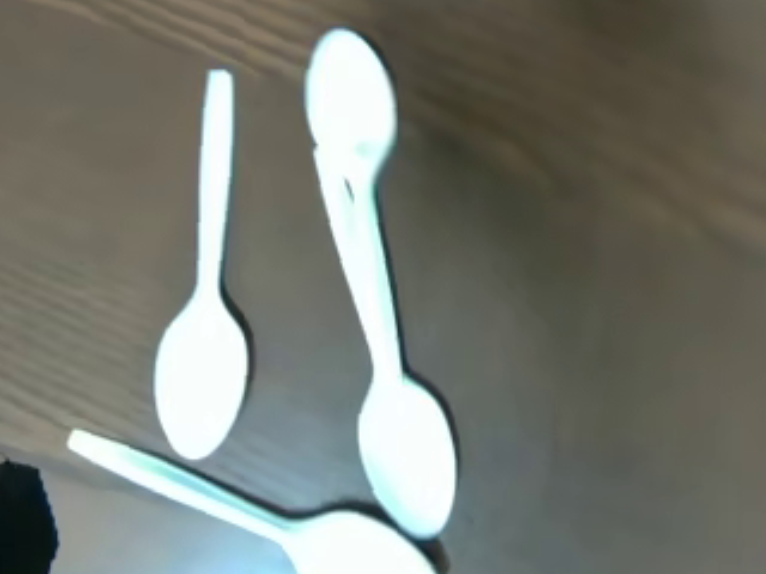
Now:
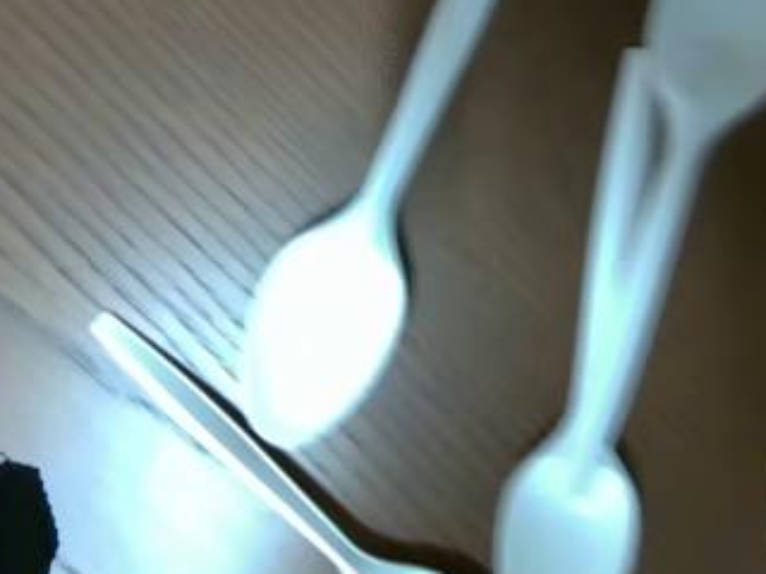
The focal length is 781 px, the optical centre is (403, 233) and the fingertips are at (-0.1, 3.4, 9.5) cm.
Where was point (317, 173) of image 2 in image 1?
[170, 288]
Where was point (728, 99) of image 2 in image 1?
[375, 154]
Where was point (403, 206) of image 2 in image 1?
[226, 285]
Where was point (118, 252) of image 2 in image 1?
[68, 388]
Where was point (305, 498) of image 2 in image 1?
[235, 500]
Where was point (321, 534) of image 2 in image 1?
[253, 519]
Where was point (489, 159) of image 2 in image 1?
[264, 239]
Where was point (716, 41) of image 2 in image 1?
[354, 128]
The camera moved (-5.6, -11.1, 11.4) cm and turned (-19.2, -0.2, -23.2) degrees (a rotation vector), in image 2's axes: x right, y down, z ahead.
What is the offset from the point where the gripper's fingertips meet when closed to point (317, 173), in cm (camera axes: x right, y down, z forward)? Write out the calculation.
Same point in image 1: (170, 288)
Lens distortion: small
Without the rotation = (170, 288) rotated by (19.2, 0.2, 23.2) degrees = (212, -75)
Shift in y = -75 - 173 = -248 px
Pixels from centre = -75 - 233 = -308 px
Depth = (focal length * move down - pixels from centre * move ahead) / shift = (781 * (-11.1) - (-308) * 11.4) / (-248) = (-8669.1 - (-3511.2)) / (-248) = -5157.9 / (-248) = 20.8 cm
Right of the camera = (x - centre x) * depth / focal length = (317 - 403) * 20.8 / 781 = -2.3 cm
Down from the camera = (y - centre y) * depth / focal length = (173 - 233) * 20.8 / 781 = -1.6 cm
Offset = (right, down, depth) - fingertips = (-2.3, -1.6, 20.8) - (-0.1, 3.4, 9.5) = (-2.2, -5.0, 11.3) cm
Is that point where the fingertips would close? no
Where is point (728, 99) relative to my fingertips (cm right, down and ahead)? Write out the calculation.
Same point in image 1: (375, 154)
Lens distortion: small
Without the rotation = (375, 154) rotated by (19.2, 0.2, 23.2) degrees = (468, -128)
Shift in x = 468 - 728 = -260 px
Pixels from centre = 468 - 403 = 65 px
Depth = (focal length * move right - pixels from centre * move ahead) / shift = (781 * (-5.6) - 65 * 11.4) / (-260) = (-4373.6 - 741) / (-260) = -5114.6 / (-260) = 19.7 cm
Right of the camera = (x - centre x) * depth / focal length = (728 - 403) * 19.7 / 781 = 8.2 cm
Down from the camera = (y - centre y) * depth / focal length = (99 - 233) * 19.7 / 781 = -3.4 cm
Offset = (right, down, depth) - fingertips = (8.2, -3.4, 19.7) - (-0.1, 3.4, 9.5) = (8.3, -6.8, 10.2) cm
Is that point where the fingertips would close? no
